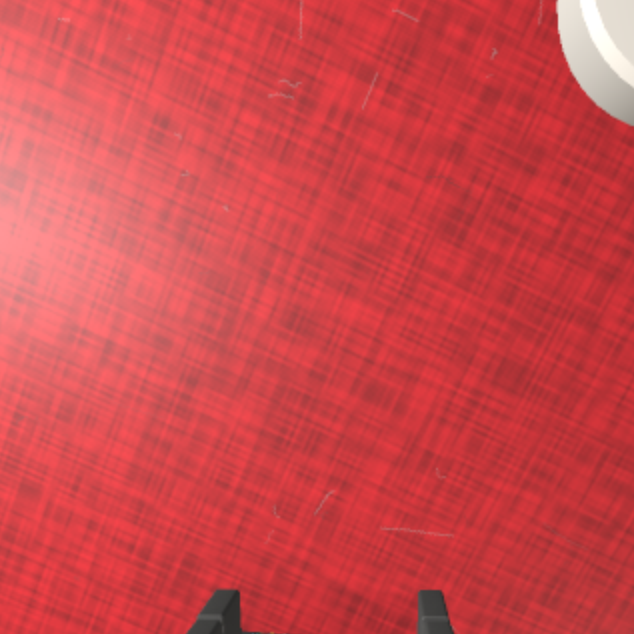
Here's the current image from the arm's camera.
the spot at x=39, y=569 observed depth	19.7cm.
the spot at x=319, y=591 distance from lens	17.7cm.
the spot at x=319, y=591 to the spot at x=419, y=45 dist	22.5cm.
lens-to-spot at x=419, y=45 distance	18.9cm.
